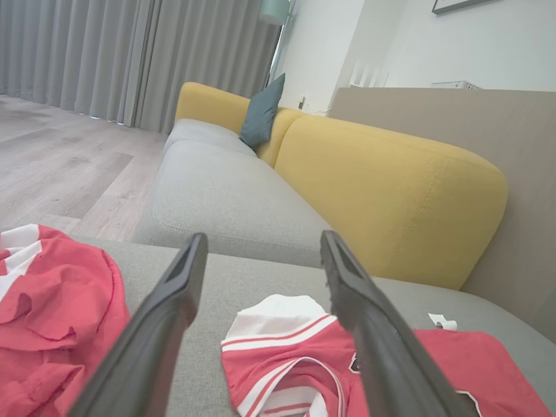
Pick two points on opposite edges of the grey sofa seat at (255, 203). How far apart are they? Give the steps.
Actual size ≈ 52.3 cm
Endpoints: (151, 190), (316, 212)
Apparent size = √((316 - 151)² + (212 - 190)²) = 166 px
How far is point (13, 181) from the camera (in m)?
1.31
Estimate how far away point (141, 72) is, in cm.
321.6
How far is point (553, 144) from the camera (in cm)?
69.5
